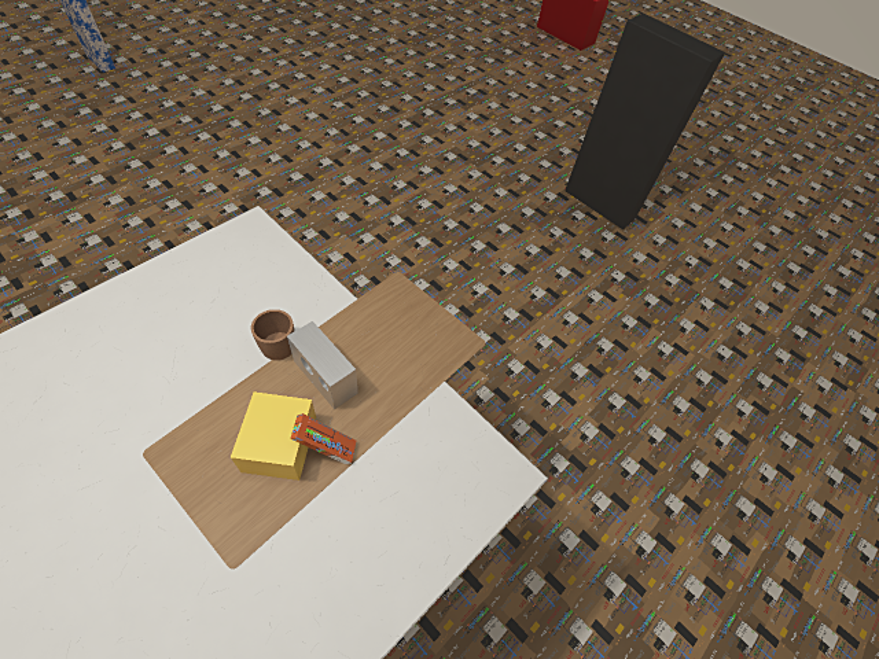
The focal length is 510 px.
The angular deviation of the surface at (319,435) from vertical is 45°.
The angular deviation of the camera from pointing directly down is 35°.
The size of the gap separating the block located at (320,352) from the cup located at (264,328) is 0.011 metres.
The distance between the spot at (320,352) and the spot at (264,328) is 0.159 metres.
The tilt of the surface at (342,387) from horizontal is 89°.
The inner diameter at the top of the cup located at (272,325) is 0.066 metres.
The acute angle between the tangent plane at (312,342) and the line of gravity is 90°.
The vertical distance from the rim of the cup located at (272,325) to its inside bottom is 0.064 metres.
